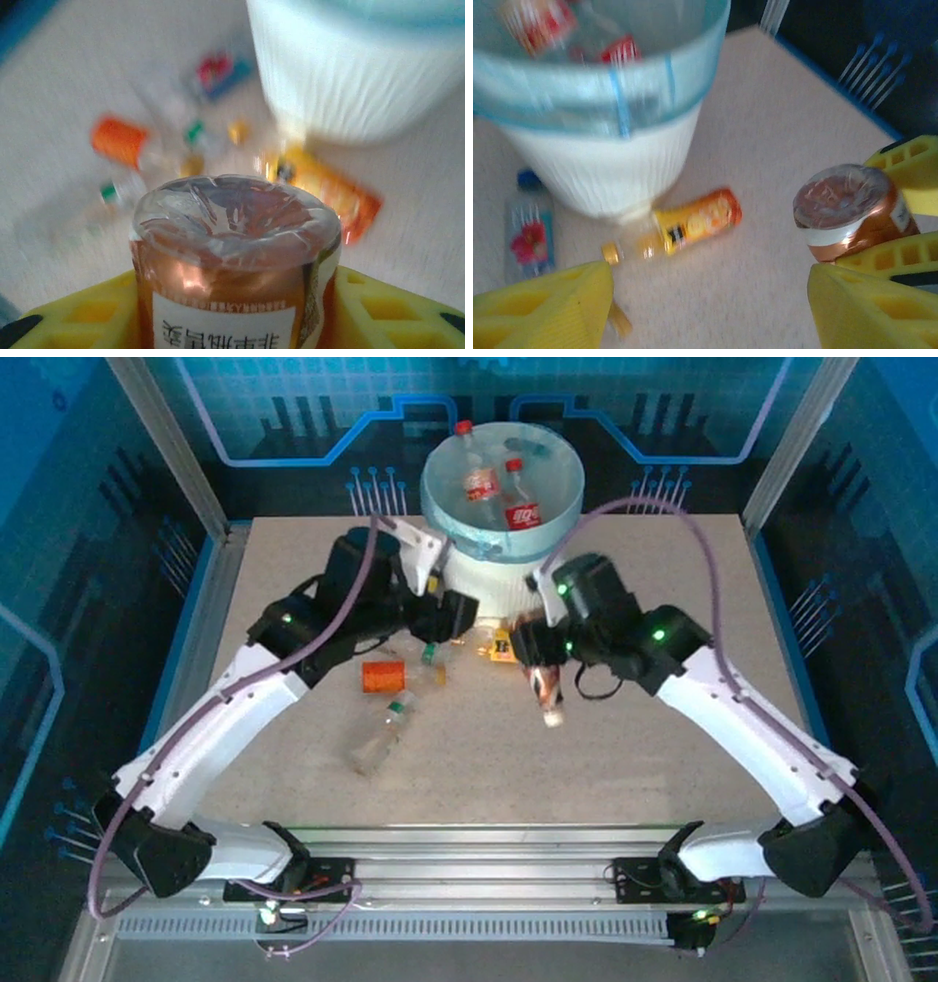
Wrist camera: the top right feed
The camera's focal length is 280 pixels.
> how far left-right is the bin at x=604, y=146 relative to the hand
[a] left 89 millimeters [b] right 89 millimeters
[a]
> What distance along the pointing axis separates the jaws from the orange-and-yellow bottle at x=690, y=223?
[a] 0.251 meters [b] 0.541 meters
[a]
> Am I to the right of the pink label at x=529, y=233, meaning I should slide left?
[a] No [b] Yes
[b]
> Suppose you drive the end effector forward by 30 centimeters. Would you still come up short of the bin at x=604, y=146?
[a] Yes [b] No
[b]
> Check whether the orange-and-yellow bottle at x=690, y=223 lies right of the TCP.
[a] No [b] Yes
[a]
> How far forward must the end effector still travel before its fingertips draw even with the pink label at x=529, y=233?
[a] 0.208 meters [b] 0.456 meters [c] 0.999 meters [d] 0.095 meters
[a]
